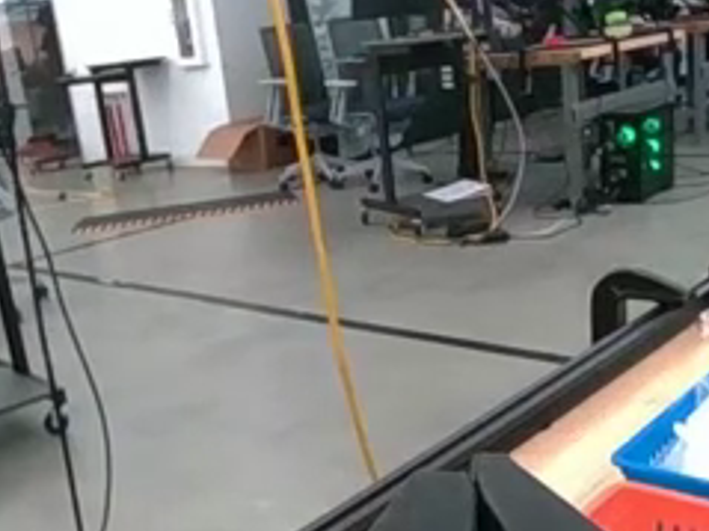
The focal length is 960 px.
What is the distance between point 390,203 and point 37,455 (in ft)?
9.53

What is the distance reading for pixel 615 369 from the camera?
66.2cm

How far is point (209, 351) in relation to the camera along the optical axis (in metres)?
3.66

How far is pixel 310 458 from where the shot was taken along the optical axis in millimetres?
2658

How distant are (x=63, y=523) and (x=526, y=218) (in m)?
3.28

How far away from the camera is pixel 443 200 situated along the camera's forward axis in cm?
519.6

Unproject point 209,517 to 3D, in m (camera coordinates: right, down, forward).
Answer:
(-0.367, 0.638, 2.403)

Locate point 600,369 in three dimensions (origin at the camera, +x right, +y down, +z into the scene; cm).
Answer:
(16.9, 7.2, 65.2)

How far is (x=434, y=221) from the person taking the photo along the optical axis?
5118mm

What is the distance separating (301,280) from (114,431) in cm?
163.2

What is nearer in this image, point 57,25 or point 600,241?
point 600,241

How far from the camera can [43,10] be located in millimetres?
6591

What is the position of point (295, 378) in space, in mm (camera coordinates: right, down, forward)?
(-201, 387, 3269)

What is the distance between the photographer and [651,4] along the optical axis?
19.549 ft

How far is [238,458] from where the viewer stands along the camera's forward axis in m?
2.72

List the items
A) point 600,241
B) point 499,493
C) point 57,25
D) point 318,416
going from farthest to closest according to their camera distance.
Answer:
point 57,25 > point 600,241 > point 318,416 > point 499,493

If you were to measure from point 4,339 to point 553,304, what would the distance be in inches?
81.15

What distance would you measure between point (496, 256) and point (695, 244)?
0.89 m

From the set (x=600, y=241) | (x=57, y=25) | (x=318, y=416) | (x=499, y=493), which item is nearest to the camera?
(x=499, y=493)

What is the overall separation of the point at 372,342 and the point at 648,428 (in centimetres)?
315.9

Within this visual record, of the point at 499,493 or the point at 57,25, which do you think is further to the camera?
the point at 57,25

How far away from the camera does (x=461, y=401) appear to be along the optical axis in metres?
2.94
